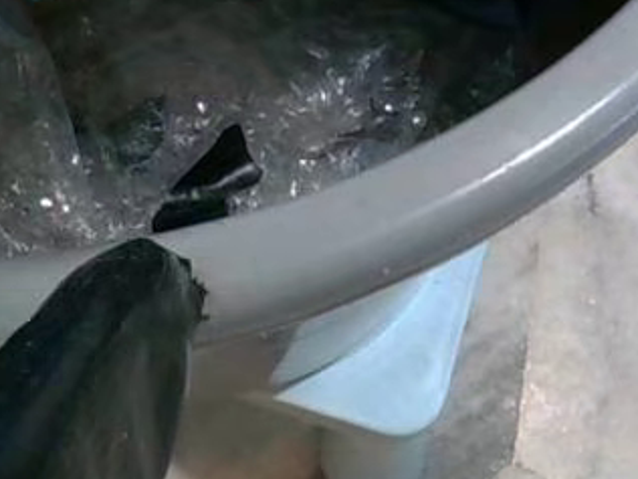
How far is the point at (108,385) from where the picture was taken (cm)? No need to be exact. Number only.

7

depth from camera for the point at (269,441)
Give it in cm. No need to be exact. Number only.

63

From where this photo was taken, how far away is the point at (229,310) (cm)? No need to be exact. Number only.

11

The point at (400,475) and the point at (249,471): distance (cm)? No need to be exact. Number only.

12

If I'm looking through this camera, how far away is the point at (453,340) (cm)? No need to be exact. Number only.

40

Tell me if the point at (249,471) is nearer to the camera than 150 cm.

yes

